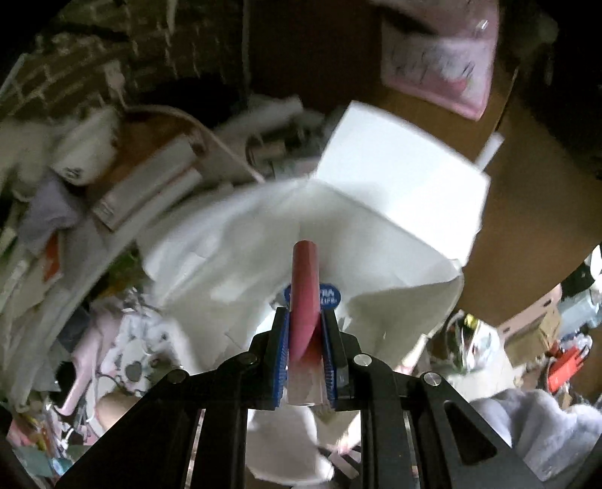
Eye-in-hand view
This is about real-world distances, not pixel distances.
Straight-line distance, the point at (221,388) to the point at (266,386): 15 mm.
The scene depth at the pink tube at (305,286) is 125 mm.
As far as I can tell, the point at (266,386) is 66 mm from the camera.
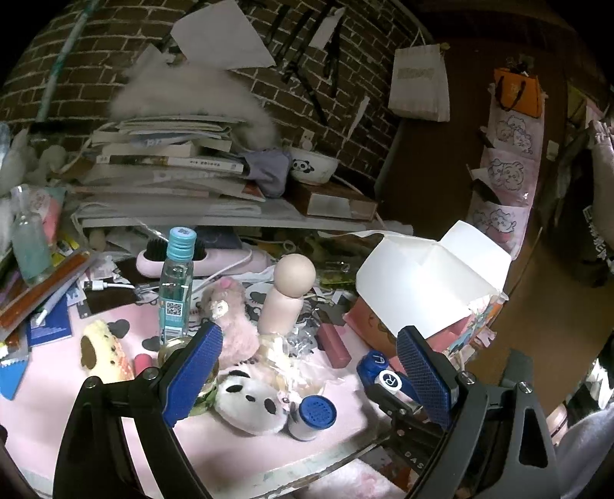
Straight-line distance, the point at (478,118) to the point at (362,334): 742 mm.
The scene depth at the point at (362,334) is 313 mm.
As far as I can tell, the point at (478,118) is 490 mm from the camera.
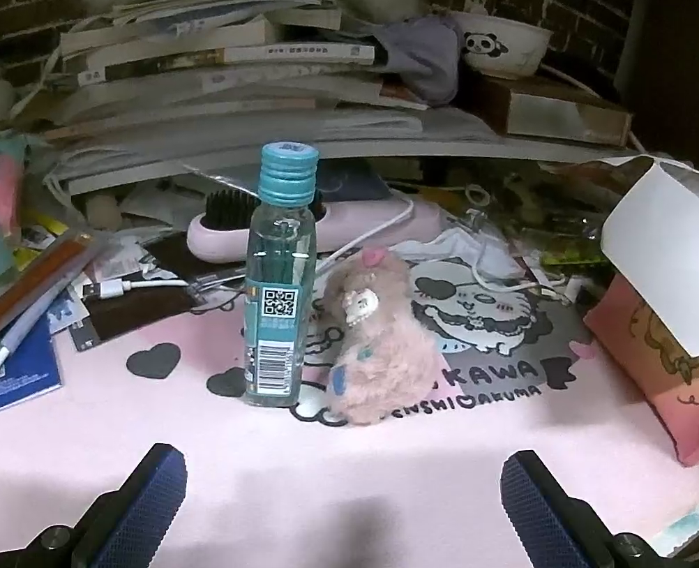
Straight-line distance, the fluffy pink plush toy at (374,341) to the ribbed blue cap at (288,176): 82 mm.
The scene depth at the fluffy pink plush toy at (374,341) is 188 mm.
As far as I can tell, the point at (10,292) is 198 mm from the camera.
